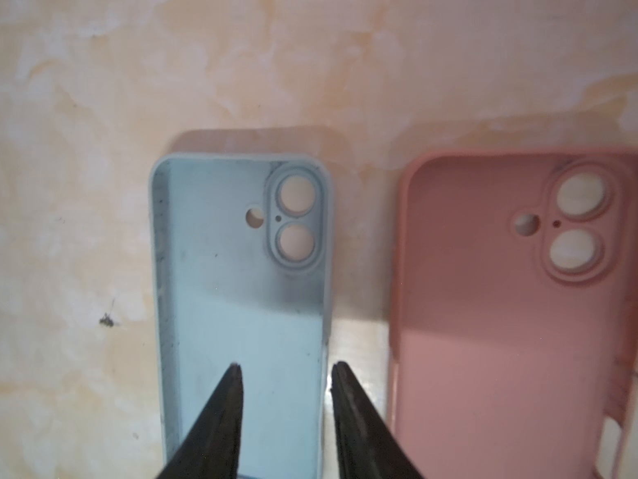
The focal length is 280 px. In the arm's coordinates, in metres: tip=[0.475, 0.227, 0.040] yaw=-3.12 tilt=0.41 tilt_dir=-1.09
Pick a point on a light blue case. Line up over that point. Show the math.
Light blue case: at (245, 305)
Spot straight below the gripper: (298, 348)
Offset right in the image ≈ -0.023 m
Offset up in the image ≈ 0.015 m
Image right, in the arm's axes = (cos(yaw), sin(yaw)) = (cos(-3.12), sin(-3.12)) = (-1.000, -0.022)
Image up, in the arm's axes = (-sin(yaw), cos(yaw)) = (0.022, -1.000)
Move = offset right * image right + offset up * image up = -0.023 * (-1.000, -0.022) + 0.015 * (0.022, -1.000) = (0.023, -0.014) m
New position = tip + move = (0.475, 0.227) + (0.023, -0.014) = (0.498, 0.213) m
Length of the move = sqrt(0.023^2 + (-0.014)^2) = 0.027 m
Lined up to begin with (within 0.02 m)? 0.027 >= 0.02, so no
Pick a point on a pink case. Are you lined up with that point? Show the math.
Pink case: at (521, 305)
Spot straight below the gripper: (298, 348)
Offset right in the image ≈ 0.080 m
Offset up in the image ≈ 0.024 m
Image right, in the arm's axes = (cos(yaw), sin(yaw)) = (cos(-3.12), sin(-3.12)) = (-1.000, -0.022)
Image up, in the arm's axes = (-sin(yaw), cos(yaw)) = (0.022, -1.000)
Move = offset right * image right + offset up * image up = 0.080 * (-1.000, -0.022) + 0.024 * (0.022, -1.000) = (-0.079, -0.026) m
New position = tip + move = (0.475, 0.227) + (-0.079, -0.026) = (0.396, 0.201) m
Length of the move = sqrt((-0.079)^2 + (-0.026)^2) = 0.083 m
Lined up (within 0.02 m)? 0.083 >= 0.02, so no
